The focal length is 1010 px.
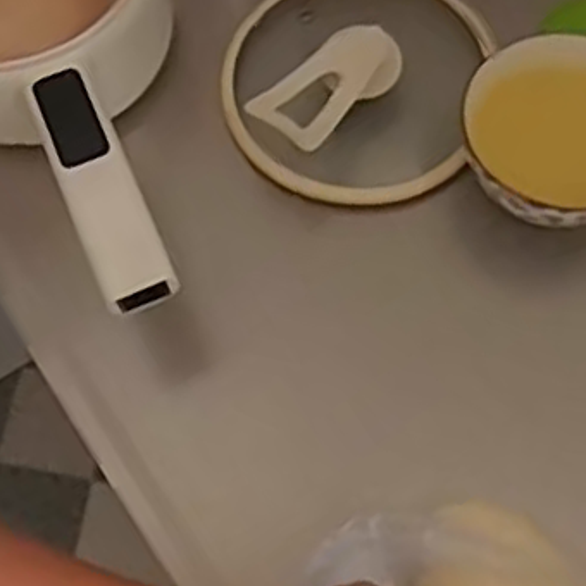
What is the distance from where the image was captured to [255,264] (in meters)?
0.770

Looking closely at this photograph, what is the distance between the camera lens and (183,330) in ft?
2.600

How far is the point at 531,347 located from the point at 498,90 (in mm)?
303

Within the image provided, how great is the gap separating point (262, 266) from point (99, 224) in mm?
204

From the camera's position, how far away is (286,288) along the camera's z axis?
2.566 ft

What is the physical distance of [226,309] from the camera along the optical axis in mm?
780

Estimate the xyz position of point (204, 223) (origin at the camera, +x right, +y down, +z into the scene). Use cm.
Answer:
(-6.8, -5.4, 77.4)

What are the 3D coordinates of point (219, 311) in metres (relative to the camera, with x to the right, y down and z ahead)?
(-0.056, 0.013, 0.781)

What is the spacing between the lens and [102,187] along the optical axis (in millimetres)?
603

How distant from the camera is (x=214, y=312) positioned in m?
0.781

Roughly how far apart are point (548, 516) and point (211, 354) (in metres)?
0.328

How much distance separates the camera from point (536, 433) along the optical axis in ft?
2.885

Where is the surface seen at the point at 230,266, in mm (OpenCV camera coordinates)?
(-48, -21, 775)

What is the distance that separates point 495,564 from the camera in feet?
1.826

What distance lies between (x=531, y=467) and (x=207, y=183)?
1.227ft

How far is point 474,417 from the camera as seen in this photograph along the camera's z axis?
2.924 feet
